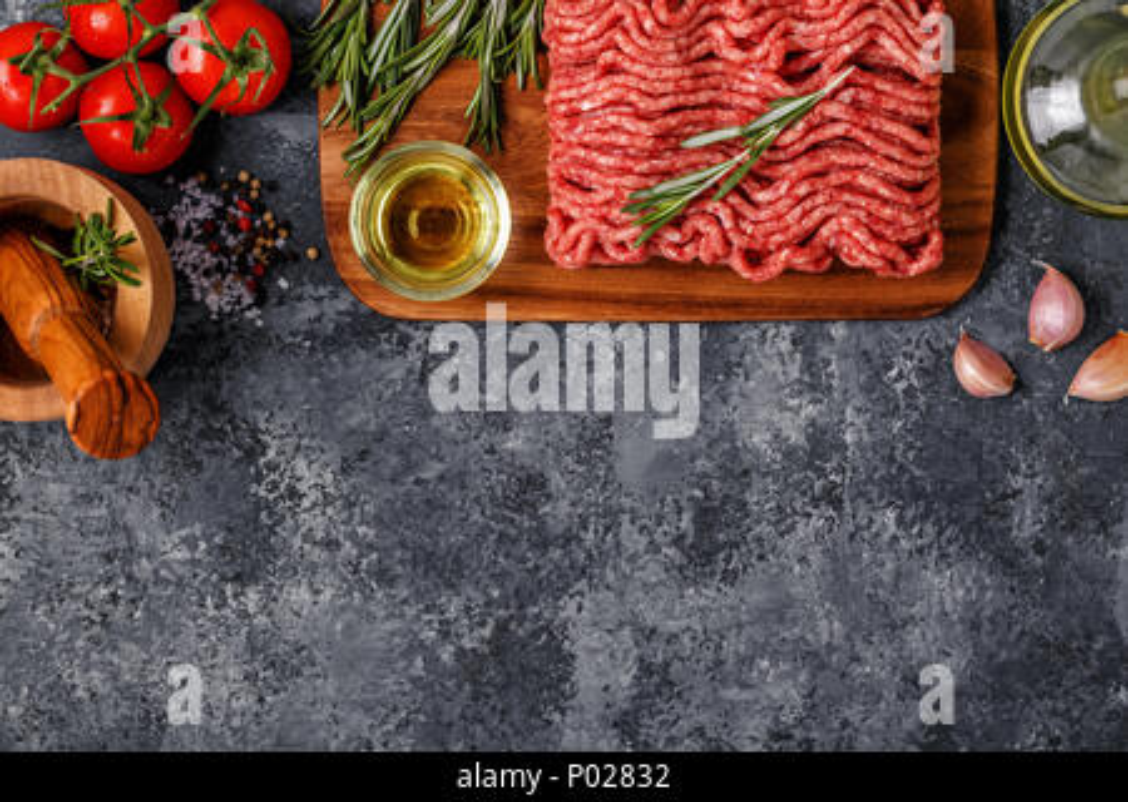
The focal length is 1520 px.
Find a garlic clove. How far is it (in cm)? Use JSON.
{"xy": [1056, 312], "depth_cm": 62.3}
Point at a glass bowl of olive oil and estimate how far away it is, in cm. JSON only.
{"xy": [429, 221], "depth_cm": 60.1}
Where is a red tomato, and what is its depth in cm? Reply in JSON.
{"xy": [139, 119], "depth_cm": 56.3}
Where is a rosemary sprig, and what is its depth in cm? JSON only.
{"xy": [728, 171], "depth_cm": 57.6}
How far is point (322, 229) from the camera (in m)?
0.623
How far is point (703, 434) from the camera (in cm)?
63.0
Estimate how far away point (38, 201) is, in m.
0.561
